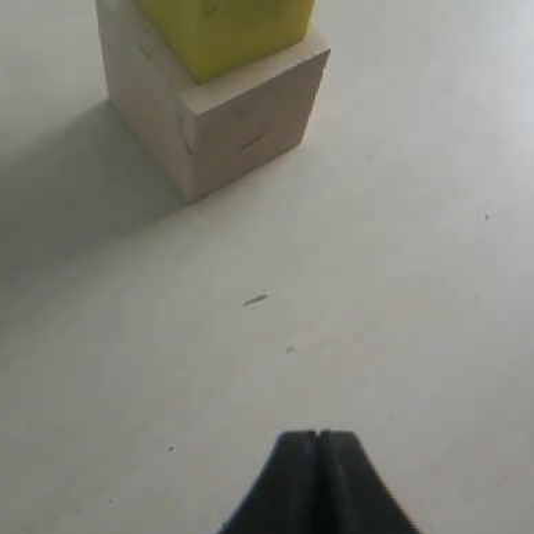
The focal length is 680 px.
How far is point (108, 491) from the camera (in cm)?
31.2
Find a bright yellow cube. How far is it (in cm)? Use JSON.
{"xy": [216, 35], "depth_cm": 28.2}
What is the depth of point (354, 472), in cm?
9.9
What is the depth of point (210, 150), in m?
0.332
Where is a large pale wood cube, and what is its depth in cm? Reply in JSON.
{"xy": [210, 132], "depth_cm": 31.8}
